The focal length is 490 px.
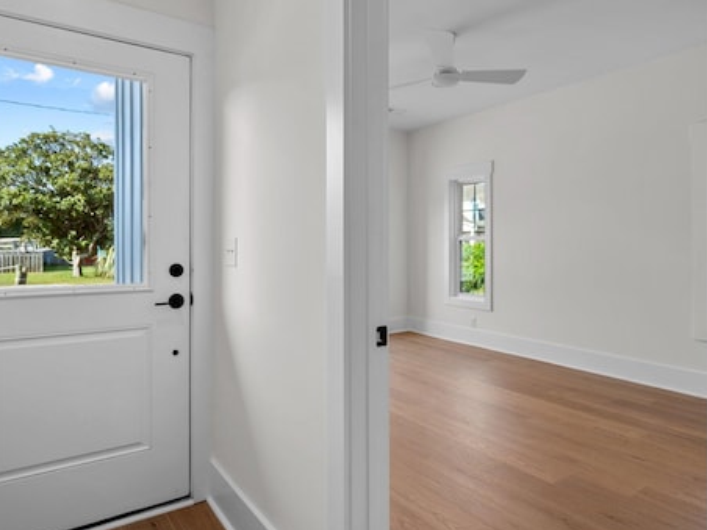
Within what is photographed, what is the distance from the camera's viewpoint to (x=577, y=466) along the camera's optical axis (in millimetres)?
2614

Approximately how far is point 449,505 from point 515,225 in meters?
3.45

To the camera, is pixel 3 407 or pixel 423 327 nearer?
pixel 3 407

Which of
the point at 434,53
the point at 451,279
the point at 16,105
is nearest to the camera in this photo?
the point at 16,105

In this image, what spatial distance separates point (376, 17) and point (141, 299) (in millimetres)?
1515

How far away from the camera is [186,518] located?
7.02 ft

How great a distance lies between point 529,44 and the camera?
3518mm

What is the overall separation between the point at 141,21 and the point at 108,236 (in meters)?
0.93

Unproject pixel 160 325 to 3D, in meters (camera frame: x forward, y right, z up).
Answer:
(2.17, -0.85, -0.27)

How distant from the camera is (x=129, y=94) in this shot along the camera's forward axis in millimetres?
2063

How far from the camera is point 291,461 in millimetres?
1638

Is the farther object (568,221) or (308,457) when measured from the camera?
(568,221)

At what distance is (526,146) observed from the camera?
490cm

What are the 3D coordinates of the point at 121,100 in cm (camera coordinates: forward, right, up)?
(205, -98, 70)

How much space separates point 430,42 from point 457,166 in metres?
2.57

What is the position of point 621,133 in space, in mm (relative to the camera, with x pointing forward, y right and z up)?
(4085, 2278, 1117)

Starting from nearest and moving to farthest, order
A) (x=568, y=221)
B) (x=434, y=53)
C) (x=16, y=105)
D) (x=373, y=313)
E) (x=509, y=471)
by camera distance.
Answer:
1. (x=373, y=313)
2. (x=16, y=105)
3. (x=509, y=471)
4. (x=434, y=53)
5. (x=568, y=221)

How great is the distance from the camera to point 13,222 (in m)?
1.88

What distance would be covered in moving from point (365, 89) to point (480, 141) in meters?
4.42

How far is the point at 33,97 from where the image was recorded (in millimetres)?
1892

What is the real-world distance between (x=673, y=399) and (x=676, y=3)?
2.74m

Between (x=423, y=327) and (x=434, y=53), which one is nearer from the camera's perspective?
(x=434, y=53)

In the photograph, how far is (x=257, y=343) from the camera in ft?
6.13
